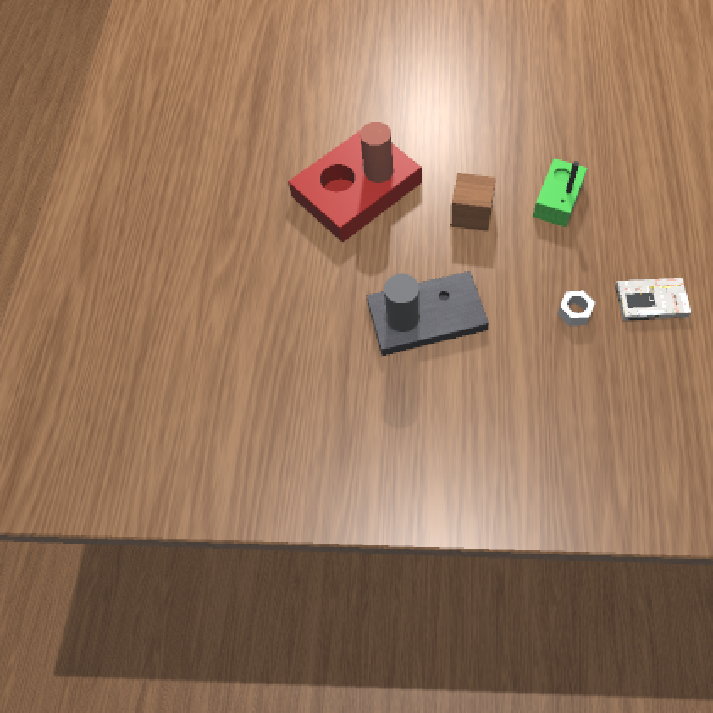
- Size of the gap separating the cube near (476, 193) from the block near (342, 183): 4.5 centimetres
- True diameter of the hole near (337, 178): 4.0 centimetres
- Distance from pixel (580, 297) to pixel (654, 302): 7.9 centimetres
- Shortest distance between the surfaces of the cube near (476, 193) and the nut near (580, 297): 11.9 centimetres
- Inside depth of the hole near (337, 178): 2.5 centimetres
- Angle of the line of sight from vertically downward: 27 deg
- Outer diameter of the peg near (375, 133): 3.3 centimetres
